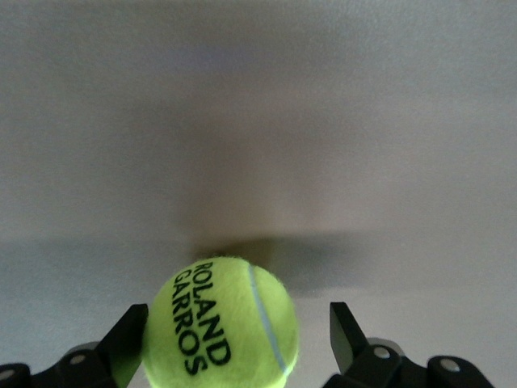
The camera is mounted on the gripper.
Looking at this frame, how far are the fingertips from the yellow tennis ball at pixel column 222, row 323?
2.1in
